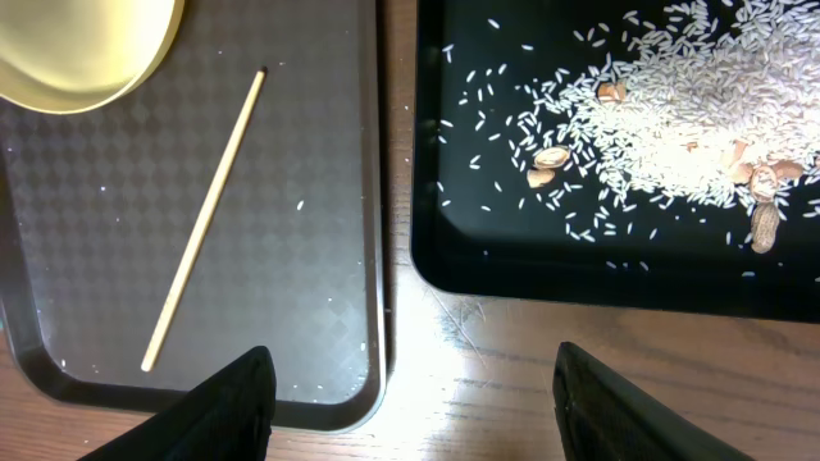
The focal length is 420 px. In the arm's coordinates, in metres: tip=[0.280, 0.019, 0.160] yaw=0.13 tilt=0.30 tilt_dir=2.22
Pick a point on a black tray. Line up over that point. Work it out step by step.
Black tray: pixel (496, 254)
Spot straight below the gripper: (448, 239)
Offset right in the image ≈ 0.030 m
Offset up in the image ≈ -0.008 m
Image right, in the arm's axes = (cos(yaw), sin(yaw)) = (cos(0.13), sin(0.13)) = (0.992, 0.130)
Image up, in the arm's axes = (-sin(yaw), cos(yaw)) = (-0.130, 0.992)
Move = offset right × image right + offset up × image up = 0.030 × (0.992, 0.130) + (-0.008) × (-0.130, 0.992) = (0.031, -0.004) m
Target = tip + move = (0.280, 0.019) + (0.031, -0.004) = (0.311, 0.015) m
Length of the move = √(0.031² + (-0.004)²) = 0.031 m
Lined up already (within 0.02 m)? 0.031 ≥ 0.02, so no
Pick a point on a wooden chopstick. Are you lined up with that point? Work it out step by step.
Wooden chopstick: pixel (221, 177)
Spot straight below the gripper: (448, 239)
Offset right in the image ≈ -0.152 m
Offset up in the image ≈ 0.037 m
Image right, in the arm's axes = (cos(yaw), sin(yaw)) = (cos(0.13), sin(0.13)) = (0.992, 0.130)
Image up, in the arm's axes = (-sin(yaw), cos(yaw)) = (-0.130, 0.992)
Move = offset right × image right + offset up × image up = -0.152 × (0.992, 0.130) + 0.037 × (-0.130, 0.992) = (-0.156, 0.017) m
Target = tip + move = (0.280, 0.019) + (-0.156, 0.017) = (0.124, 0.036) m
Length of the move = √((-0.156)² + 0.017²) = 0.157 m
Lined up (within 0.02 m)? 0.157 ≥ 0.02, so no
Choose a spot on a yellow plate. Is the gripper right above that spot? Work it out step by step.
Yellow plate: pixel (83, 46)
Spot straight below the gripper: (448, 239)
Offset right in the image ≈ -0.241 m
Offset up in the image ≈ 0.121 m
Image right, in the arm's axes = (cos(yaw), sin(yaw)) = (cos(0.13), sin(0.13)) = (0.992, 0.130)
Image up, in the arm's axes = (-sin(yaw), cos(yaw)) = (-0.130, 0.992)
Move = offset right × image right + offset up × image up = -0.241 × (0.992, 0.130) + 0.121 × (-0.130, 0.992) = (-0.255, 0.089) m
Target = tip + move = (0.280, 0.019) + (-0.255, 0.089) = (0.025, 0.108) m
Length of the move = √((-0.255)² + 0.089²) = 0.270 m
Lined up (within 0.02 m)? 0.270 ≥ 0.02, so no
